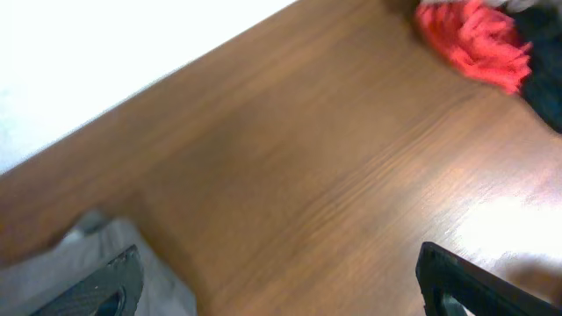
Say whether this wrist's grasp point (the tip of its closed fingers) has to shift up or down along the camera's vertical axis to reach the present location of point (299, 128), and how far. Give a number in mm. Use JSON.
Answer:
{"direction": "up", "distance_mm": 89}

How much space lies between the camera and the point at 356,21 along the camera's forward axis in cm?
63.0

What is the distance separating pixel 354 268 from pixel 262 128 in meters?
0.281

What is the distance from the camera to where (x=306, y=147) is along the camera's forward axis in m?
0.512

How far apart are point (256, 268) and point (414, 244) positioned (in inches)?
9.89

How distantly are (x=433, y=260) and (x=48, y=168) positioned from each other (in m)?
0.601

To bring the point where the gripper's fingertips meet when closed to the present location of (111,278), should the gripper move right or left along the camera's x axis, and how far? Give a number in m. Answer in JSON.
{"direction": "left", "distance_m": 0.046}

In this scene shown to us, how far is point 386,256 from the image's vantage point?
0.444m

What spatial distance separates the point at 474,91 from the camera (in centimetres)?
56.5

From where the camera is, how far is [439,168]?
1.646ft

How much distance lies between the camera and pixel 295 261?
43.9 centimetres

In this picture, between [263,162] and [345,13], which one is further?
[345,13]

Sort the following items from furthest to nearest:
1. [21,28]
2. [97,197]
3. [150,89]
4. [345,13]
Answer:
1. [345,13]
2. [150,89]
3. [97,197]
4. [21,28]

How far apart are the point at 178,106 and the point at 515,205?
2.040ft

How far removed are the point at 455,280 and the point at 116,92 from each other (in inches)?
22.91

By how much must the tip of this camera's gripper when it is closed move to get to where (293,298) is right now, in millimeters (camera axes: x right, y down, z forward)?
(18, 173, 323)

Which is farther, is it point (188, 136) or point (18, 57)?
point (188, 136)

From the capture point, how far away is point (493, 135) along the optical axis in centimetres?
52.8

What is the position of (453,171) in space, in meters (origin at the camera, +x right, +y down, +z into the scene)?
(0.303, 0.023, 0.500)

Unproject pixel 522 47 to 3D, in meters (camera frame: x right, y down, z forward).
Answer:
(0.466, -0.215, 0.548)

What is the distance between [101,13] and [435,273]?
497 mm

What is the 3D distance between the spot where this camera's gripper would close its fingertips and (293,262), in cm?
36.6

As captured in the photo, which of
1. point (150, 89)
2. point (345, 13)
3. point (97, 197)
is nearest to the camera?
point (97, 197)

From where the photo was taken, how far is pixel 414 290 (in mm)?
426

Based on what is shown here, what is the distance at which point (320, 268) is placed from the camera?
43.6cm

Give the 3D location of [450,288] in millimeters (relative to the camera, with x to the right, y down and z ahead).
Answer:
(46, 36, 78)
